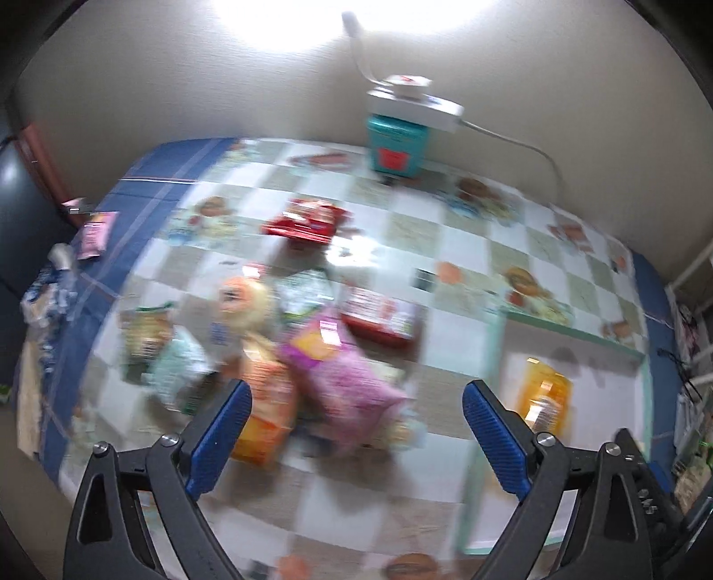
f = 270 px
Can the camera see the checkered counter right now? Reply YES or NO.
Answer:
YES
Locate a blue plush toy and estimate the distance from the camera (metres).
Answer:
I'd need a view that shows the blue plush toy, and this one doesn't.
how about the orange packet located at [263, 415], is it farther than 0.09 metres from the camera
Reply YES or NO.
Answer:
YES
